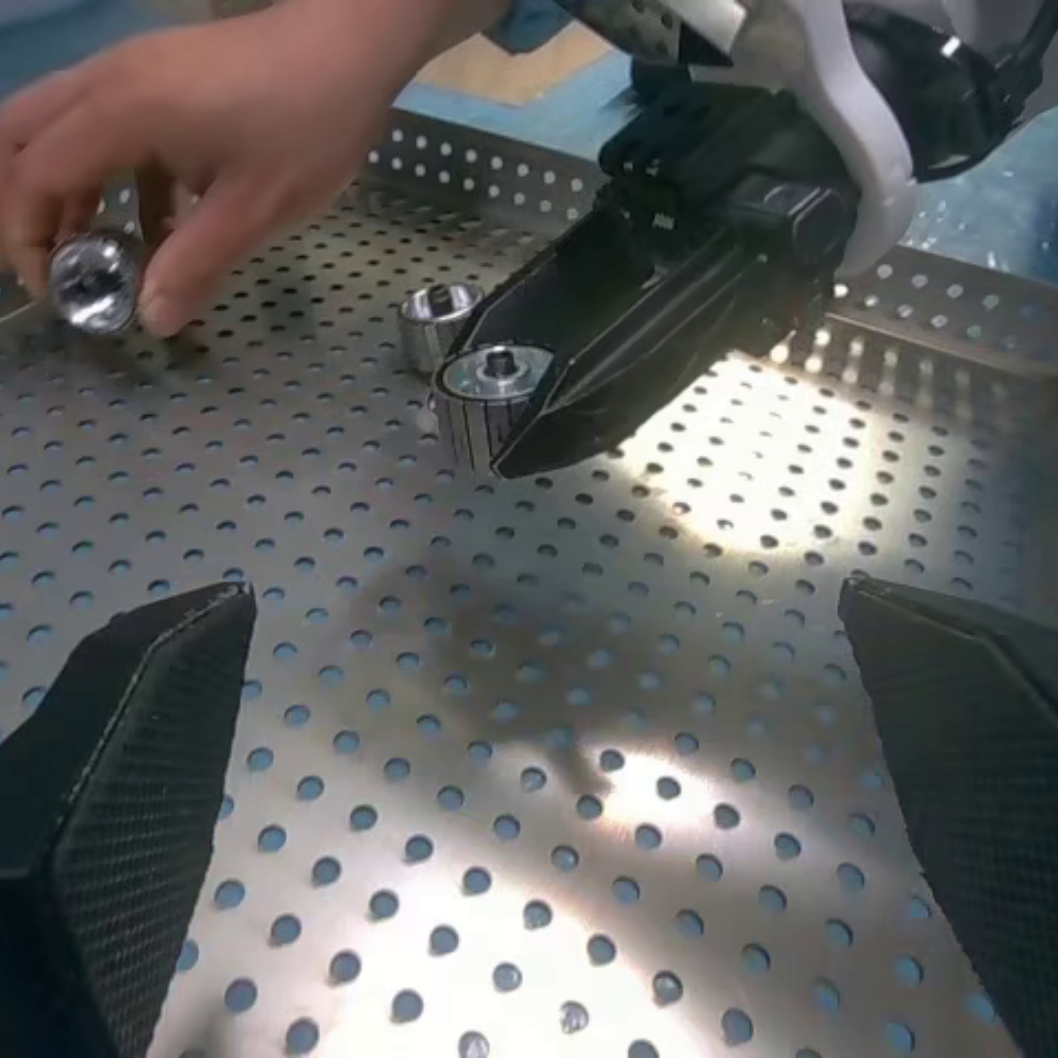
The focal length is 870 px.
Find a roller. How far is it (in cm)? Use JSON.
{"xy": [95, 278], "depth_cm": 30.5}
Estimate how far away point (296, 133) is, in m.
0.28
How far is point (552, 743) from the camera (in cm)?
21.4
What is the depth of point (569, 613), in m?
0.25
